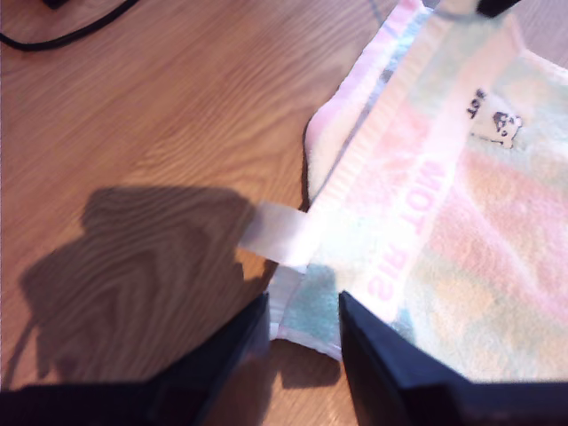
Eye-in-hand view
camera to the tea towel at (x=462, y=248) distance pls
Answer in inches. Roughly is fine. Leave out the unit.
Answer: 9
Guess how far the surface at (x=253, y=42) is from the lens. Answer in inches. Roughly is fine. Leave out the unit.
Answer: 10
What's the depth of the surface at (x=3, y=138) in this frame in inches? Roughly is fine. Leave out the unit.
Answer: 9
How far from the camera would you say the surface at (x=406, y=355) is in inches? Roughly is fine. Leave out the unit.
Answer: 4
What is the depth value of the surface at (x=398, y=256) in inches? Roughly is fine. Leave out the unit.
Answer: 9
Give the 3D distance separating the surface at (x=398, y=256) and the surface at (x=406, y=355). Answer in inches. Roughly is fine. Leave out the unit.
Answer: 5
how far away is the surface at (x=14, y=255) from the camera in this shot
Answer in inches. Roughly is fine. Leave out the unit.
Answer: 8
